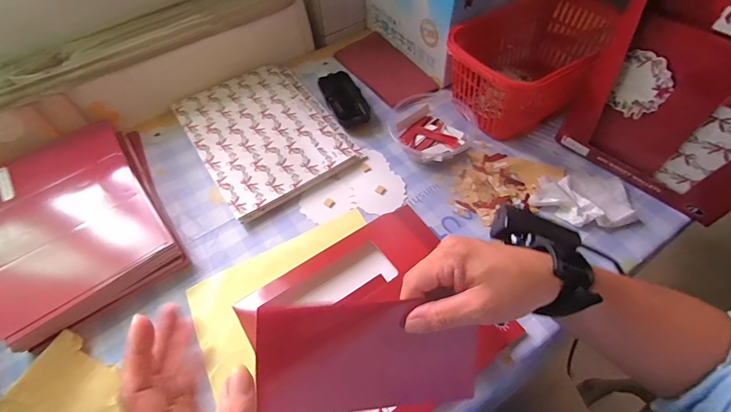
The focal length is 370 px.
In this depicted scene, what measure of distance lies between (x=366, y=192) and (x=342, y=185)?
0.035m

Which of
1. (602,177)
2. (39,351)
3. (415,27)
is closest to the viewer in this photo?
(39,351)

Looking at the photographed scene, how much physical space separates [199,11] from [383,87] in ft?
0.956

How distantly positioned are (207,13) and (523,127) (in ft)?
1.568

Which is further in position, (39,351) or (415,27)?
(415,27)

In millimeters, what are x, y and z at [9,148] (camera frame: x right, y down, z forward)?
(-484, -78, 505)

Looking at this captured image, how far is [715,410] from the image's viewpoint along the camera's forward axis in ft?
0.921

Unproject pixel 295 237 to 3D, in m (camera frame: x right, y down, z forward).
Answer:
(-0.085, 0.038, 0.453)

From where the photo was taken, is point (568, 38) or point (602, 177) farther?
point (568, 38)

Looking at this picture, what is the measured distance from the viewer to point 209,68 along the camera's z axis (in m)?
0.620

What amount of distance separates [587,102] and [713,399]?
31.9cm

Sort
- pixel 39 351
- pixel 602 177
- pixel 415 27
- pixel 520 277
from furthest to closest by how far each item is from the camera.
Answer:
pixel 415 27
pixel 602 177
pixel 39 351
pixel 520 277

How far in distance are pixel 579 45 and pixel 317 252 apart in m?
0.499

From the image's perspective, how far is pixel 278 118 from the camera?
1.812ft

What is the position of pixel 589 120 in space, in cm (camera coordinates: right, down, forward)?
(27.8, -10.6, 46.2)

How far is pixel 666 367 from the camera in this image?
0.301 meters

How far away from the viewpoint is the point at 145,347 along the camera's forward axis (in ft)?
0.738

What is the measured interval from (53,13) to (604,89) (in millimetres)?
730

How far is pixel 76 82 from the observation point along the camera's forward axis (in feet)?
1.618

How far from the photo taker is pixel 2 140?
1.625 feet

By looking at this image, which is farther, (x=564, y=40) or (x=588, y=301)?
(x=564, y=40)

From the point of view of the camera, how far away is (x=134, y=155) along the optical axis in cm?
53.6

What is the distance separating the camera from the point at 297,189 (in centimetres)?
48.2
